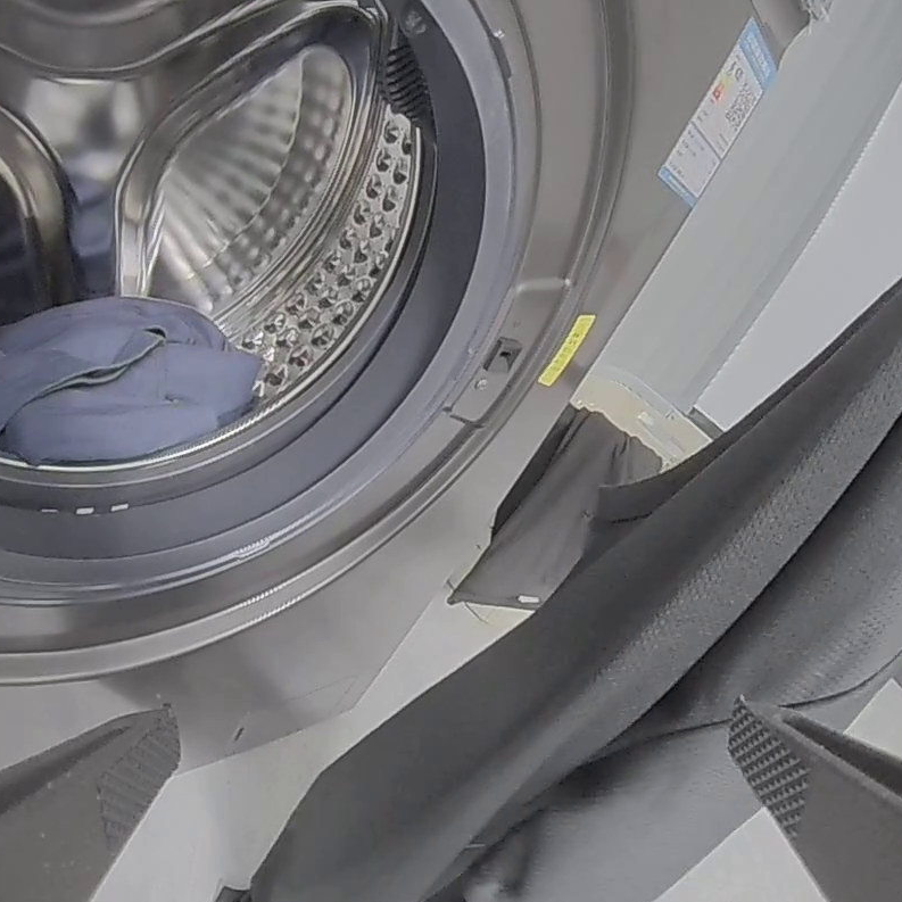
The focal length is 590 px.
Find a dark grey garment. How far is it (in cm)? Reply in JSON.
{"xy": [545, 519], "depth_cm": 67.4}
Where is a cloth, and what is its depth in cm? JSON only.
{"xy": [105, 379], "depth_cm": 35.4}
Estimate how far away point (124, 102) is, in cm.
36.4
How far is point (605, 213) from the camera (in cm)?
31.5
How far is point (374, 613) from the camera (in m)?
0.467
